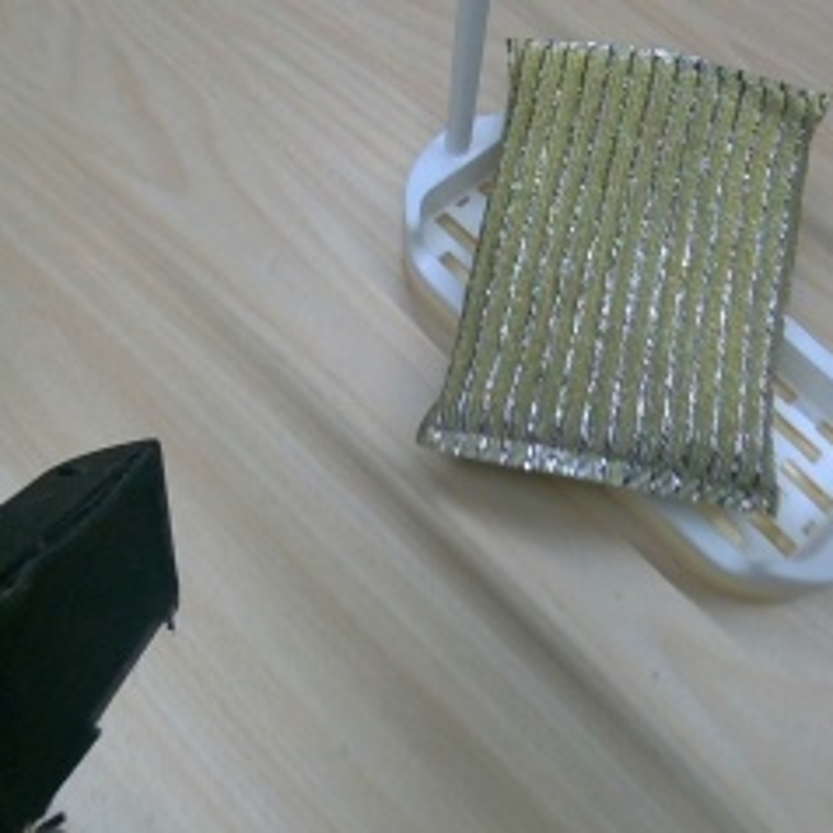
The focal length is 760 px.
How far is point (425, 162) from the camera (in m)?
0.221
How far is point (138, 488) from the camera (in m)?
0.080
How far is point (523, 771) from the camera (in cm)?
19.0
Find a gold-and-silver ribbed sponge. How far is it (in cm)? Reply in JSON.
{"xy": [617, 334], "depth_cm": 20.2}
